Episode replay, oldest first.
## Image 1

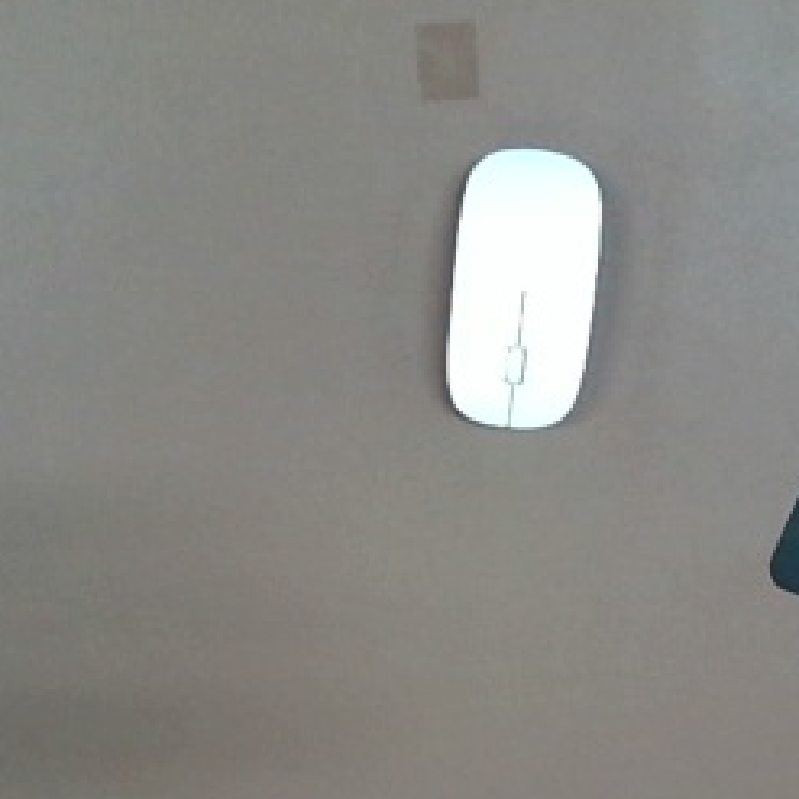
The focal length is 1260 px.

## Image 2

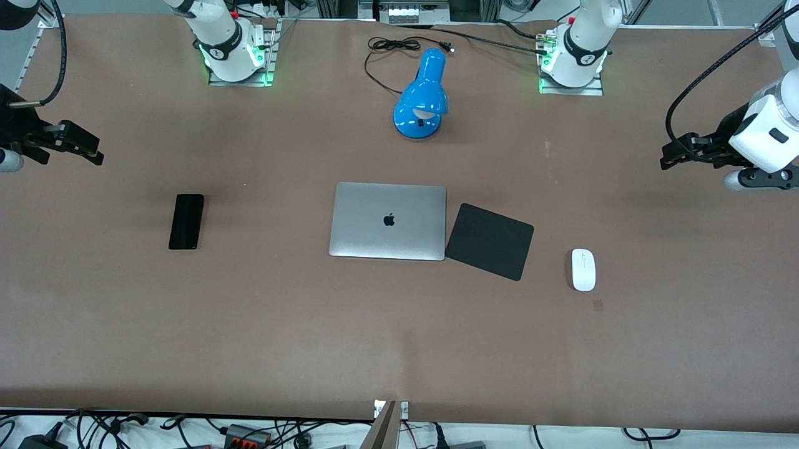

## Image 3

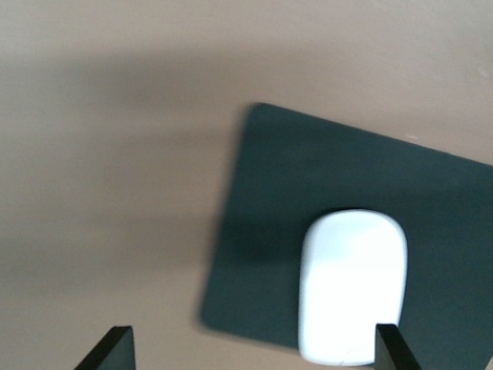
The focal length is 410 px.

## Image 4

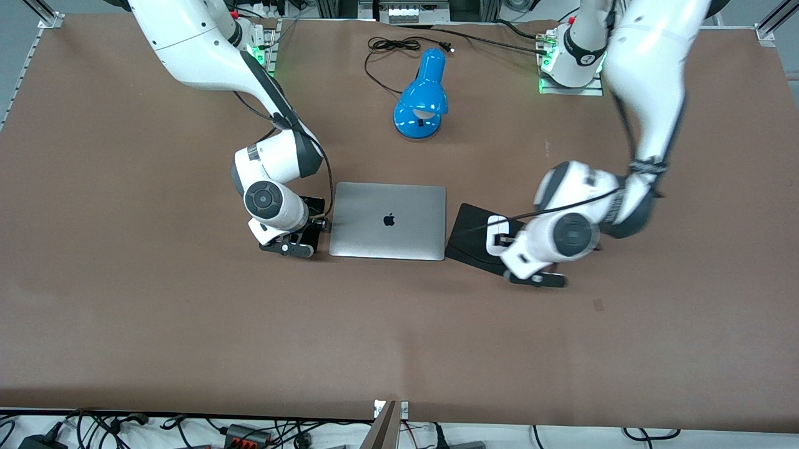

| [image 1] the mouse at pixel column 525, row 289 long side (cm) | 11.3 |
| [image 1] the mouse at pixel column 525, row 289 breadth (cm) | 5.9 |
